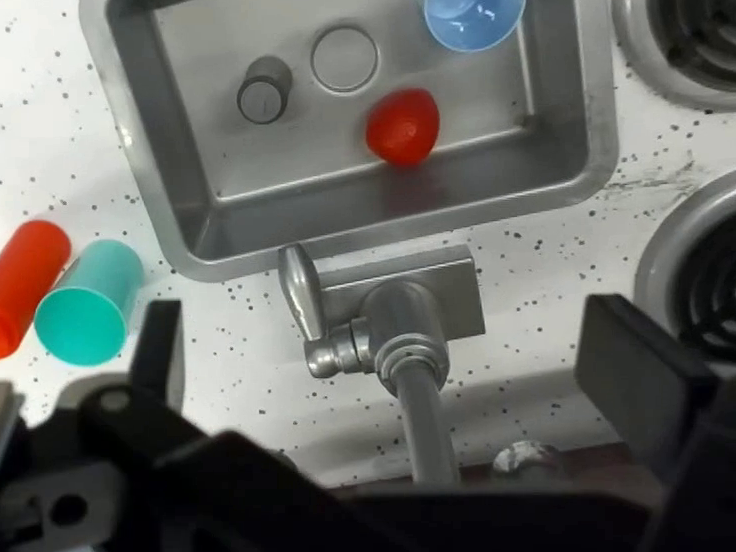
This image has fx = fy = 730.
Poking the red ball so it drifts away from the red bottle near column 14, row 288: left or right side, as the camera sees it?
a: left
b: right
a: left

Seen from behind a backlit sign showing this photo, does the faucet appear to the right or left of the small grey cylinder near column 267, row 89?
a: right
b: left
b: left

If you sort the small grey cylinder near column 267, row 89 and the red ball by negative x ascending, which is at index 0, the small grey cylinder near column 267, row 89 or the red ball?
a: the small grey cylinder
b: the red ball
b: the red ball

